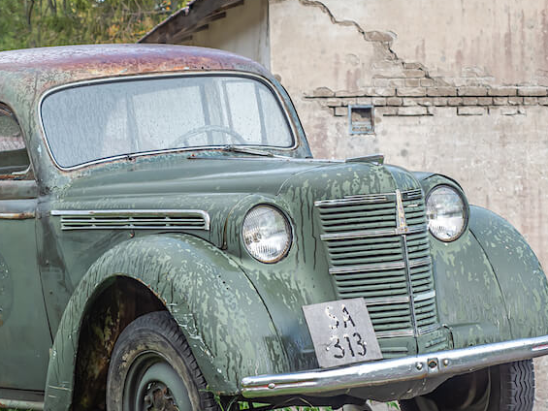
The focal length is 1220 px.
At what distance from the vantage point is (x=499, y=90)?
1078cm

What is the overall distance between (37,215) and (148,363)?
98 cm

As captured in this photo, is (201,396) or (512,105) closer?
(201,396)

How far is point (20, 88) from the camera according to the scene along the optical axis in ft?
17.9

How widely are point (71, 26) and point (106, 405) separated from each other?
73.9 feet

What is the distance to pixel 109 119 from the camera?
5.49 metres

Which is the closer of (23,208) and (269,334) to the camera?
(269,334)

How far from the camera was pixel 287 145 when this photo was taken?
595 centimetres

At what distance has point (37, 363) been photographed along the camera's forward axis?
17.5 feet

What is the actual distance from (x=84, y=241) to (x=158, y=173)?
1.47ft

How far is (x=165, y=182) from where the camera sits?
4943 millimetres

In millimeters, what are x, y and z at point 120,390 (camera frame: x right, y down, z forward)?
(-597, 720, 4723)

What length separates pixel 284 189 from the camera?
4.58 metres

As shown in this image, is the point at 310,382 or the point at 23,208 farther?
the point at 23,208

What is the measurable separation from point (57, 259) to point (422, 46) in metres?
6.19

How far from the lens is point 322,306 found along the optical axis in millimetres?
4386

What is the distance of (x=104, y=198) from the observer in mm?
5000

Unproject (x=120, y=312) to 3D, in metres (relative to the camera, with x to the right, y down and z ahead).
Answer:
(-0.62, 0.44, 4.93)

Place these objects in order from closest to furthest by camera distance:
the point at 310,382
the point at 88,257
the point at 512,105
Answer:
the point at 310,382 < the point at 88,257 < the point at 512,105

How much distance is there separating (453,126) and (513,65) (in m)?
0.78

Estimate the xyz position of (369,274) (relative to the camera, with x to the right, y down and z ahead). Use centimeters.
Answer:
(35, 26, 454)

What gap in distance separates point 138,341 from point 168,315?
159 mm

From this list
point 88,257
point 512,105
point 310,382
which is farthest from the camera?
point 512,105
